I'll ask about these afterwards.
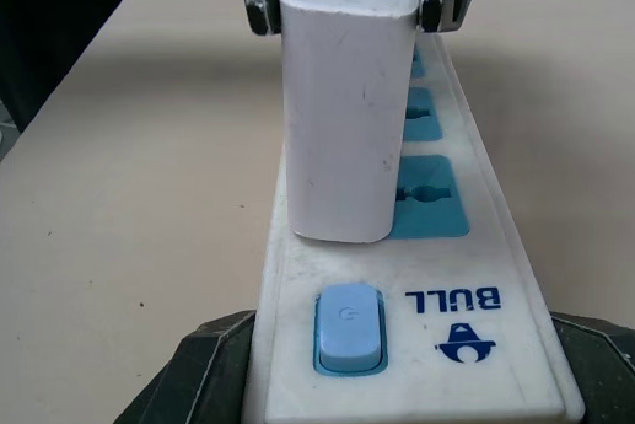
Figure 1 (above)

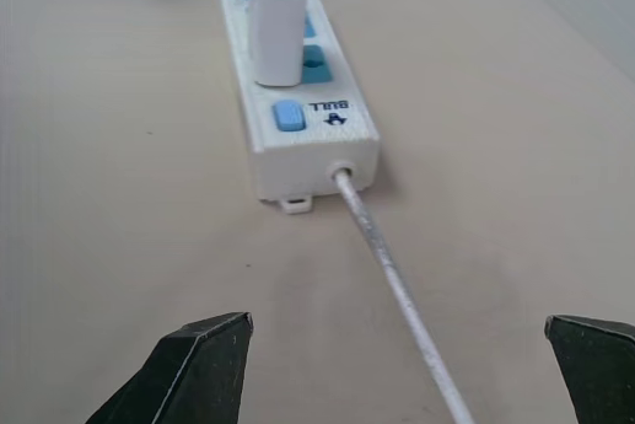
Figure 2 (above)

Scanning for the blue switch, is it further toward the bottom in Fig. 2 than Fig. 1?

No.

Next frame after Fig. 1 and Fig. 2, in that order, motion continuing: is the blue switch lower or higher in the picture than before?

Higher.

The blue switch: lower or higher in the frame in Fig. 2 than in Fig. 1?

Higher.

